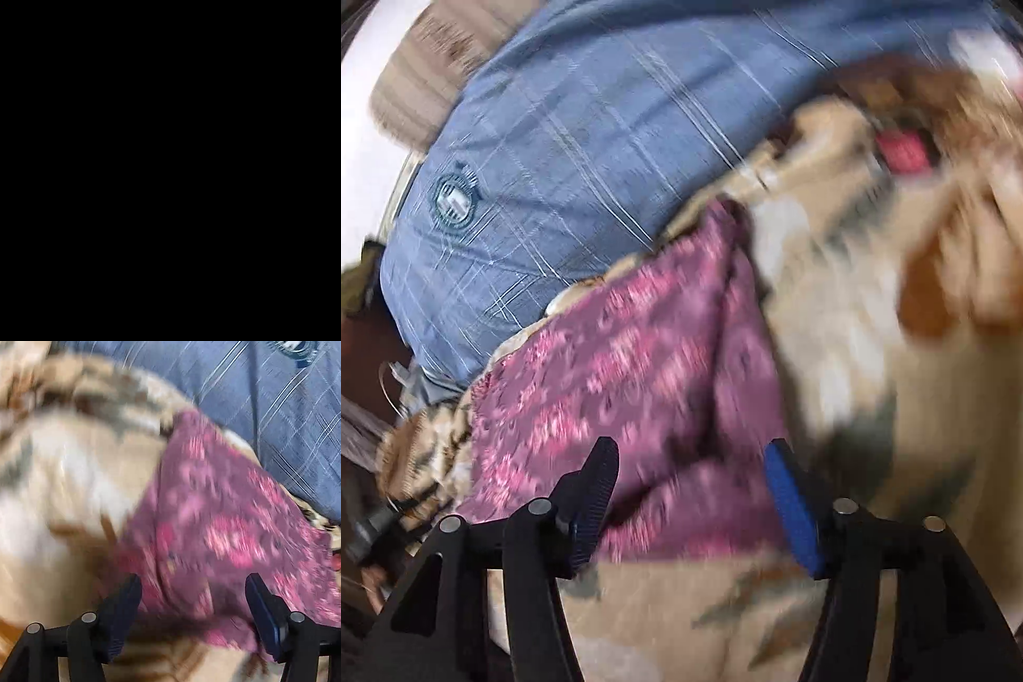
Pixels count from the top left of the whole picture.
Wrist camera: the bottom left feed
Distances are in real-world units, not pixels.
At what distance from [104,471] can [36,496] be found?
0.06 m

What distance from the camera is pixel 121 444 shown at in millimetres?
188

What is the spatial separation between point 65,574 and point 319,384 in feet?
1.78

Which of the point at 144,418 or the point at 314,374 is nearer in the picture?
the point at 144,418

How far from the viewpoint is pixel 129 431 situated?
205mm

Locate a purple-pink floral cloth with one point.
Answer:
(217, 526)

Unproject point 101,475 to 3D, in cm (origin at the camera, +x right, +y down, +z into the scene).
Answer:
(-5.8, -3.0, 16.3)

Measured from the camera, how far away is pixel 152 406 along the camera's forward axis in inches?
10.32

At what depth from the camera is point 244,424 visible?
363 millimetres

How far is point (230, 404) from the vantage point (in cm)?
34.1

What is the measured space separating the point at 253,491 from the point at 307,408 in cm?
28.4

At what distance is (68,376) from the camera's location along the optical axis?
6.90 inches

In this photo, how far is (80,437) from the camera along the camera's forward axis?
6.10 inches

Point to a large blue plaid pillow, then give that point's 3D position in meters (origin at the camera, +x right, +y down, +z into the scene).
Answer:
[303, 416], at (0.285, -0.217, 0.345)

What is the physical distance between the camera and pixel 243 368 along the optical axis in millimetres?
299

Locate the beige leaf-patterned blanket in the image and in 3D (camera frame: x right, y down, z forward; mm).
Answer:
[38,512], at (-95, -1, 125)

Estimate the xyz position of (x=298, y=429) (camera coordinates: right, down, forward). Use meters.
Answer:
(0.277, -0.189, 0.362)

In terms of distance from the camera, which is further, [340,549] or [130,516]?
[340,549]

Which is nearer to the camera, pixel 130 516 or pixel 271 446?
pixel 130 516
